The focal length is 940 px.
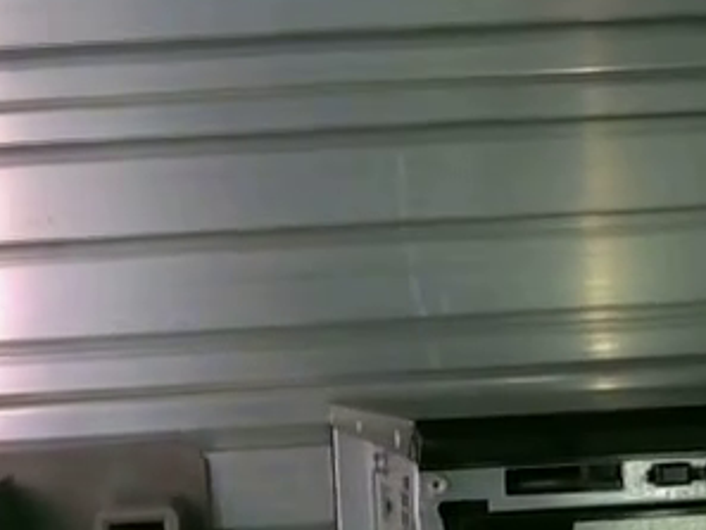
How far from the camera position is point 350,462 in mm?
364

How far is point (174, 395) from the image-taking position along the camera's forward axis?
14.48 inches

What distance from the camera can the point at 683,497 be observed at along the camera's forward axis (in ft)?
0.72

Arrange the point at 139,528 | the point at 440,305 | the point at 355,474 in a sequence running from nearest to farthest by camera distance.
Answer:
1. the point at 139,528
2. the point at 355,474
3. the point at 440,305

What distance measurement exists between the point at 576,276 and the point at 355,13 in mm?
140

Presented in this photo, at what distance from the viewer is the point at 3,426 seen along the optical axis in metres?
0.36

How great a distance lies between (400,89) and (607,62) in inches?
3.39

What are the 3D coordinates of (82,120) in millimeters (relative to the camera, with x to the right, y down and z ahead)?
(-109, -58, 376)

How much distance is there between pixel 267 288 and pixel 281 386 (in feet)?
0.13

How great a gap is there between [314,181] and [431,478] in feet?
0.64

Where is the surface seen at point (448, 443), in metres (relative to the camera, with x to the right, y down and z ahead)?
(0.021, 0.040, 0.210)

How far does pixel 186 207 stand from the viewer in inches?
14.85

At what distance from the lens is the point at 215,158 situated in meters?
0.38

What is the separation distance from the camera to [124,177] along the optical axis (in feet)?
1.23

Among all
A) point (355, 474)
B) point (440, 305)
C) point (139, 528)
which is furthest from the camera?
point (440, 305)

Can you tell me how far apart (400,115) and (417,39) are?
32 millimetres

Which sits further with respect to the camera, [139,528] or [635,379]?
[635,379]

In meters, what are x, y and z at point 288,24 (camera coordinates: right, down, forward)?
(-0.027, -0.097, 0.391)

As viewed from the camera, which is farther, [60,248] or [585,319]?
[585,319]

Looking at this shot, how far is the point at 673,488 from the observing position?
21.8cm

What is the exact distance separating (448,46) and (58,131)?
162mm

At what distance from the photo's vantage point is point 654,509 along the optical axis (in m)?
0.22

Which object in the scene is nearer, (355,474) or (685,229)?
(355,474)
